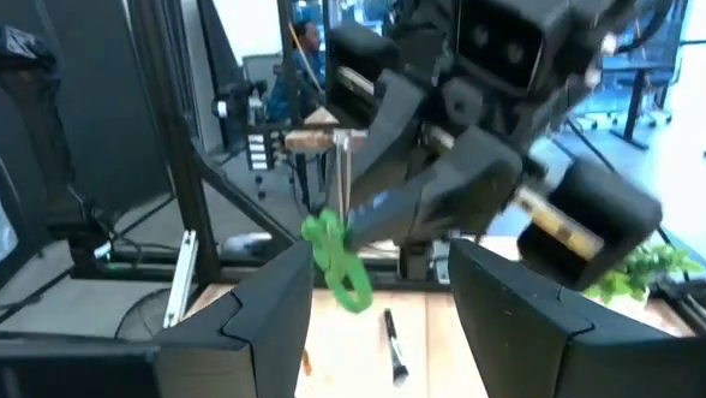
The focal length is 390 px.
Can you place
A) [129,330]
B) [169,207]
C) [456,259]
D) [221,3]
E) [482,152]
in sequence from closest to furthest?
[456,259] < [482,152] < [129,330] < [169,207] < [221,3]

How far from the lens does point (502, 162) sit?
0.165 m

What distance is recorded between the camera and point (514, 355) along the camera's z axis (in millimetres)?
79

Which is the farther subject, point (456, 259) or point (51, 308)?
point (51, 308)

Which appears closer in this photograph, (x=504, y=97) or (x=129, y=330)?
(x=504, y=97)

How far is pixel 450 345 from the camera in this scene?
525 mm

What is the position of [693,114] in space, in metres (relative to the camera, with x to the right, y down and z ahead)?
(3.849, -0.949, 4.363)

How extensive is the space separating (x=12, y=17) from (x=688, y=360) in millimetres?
3319

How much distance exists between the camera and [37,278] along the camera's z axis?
2358 mm

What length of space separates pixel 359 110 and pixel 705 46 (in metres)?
5.648

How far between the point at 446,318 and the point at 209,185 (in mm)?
442

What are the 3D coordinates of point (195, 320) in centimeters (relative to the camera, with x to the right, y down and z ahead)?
(-2.6, 2.0, 6.4)

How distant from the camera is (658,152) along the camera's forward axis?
3.765 m

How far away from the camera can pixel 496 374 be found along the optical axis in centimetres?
8.8

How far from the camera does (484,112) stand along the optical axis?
0.184 meters

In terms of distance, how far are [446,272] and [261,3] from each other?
353.4 cm

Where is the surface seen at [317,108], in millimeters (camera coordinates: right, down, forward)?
(-183, -466, 2016)

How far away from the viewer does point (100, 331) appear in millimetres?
1876

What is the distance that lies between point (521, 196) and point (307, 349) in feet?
1.427

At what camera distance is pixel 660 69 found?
4168mm

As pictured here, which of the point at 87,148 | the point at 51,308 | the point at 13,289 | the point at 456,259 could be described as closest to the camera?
the point at 456,259

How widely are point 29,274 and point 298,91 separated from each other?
6.859ft

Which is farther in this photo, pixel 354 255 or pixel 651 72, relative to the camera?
pixel 651 72
